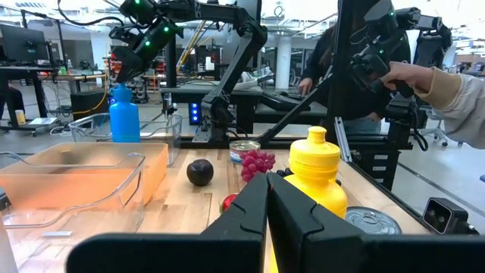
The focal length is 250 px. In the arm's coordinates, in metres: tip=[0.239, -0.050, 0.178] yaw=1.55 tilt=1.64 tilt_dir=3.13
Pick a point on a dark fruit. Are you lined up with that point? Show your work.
Dark fruit: at (199, 167)
Where the gripper would land, going straight down: below the image
Error right in the image ≈ -0.104 m
Error up in the image ≈ 0.385 m
Image right, in the arm's axes = (cos(yaw), sin(yaw)) = (cos(1.55), sin(1.55)) = (0.021, 1.000)
Image up, in the arm's axes = (-sin(yaw), cos(yaw)) = (-1.000, 0.021)
Move = error right · image right + error up · image up = -0.104 · (0.021, 1.000) + 0.385 · (-1.000, 0.021) = (-0.387, -0.096) m
New position = tip + move = (0.239, -0.050) + (-0.387, -0.096) = (-0.148, -0.146) m
Length of the move = √((-0.387)² + (-0.096)²) = 0.399 m
Lined up (within 0.02 m)? 0.399 ≥ 0.02, so no
